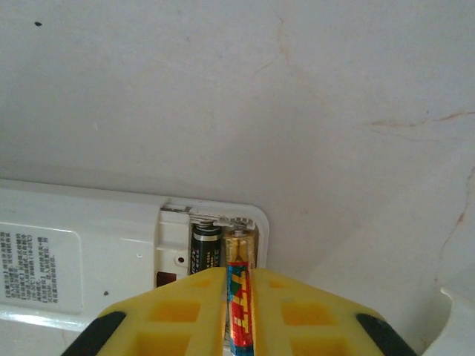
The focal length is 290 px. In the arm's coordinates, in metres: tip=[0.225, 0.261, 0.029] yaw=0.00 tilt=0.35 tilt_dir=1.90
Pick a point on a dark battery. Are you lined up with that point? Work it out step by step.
Dark battery: at (206, 236)
Spot straight below the gripper: (240, 282)
Error right in the picture ≈ -0.011 m
Error up in the picture ≈ 0.014 m
Picture right, in the arm's axes = (cos(yaw), sin(yaw)) = (cos(0.00), sin(0.00)) = (1.000, 0.000)
Picture up, in the arm's axes = (-sin(yaw), cos(yaw)) = (0.000, 1.000)
Move = error right · picture right + error up · picture up = -0.011 · (1.000, 0.000) + 0.014 · (0.000, 1.000) = (-0.011, 0.014) m
Goal = tip + move = (0.225, 0.261) + (-0.011, 0.014) = (0.214, 0.275) m
Length of the move = √((-0.011)² + 0.014²) = 0.018 m
Lined up (within 0.02 m)? 0.018 < 0.02, so yes
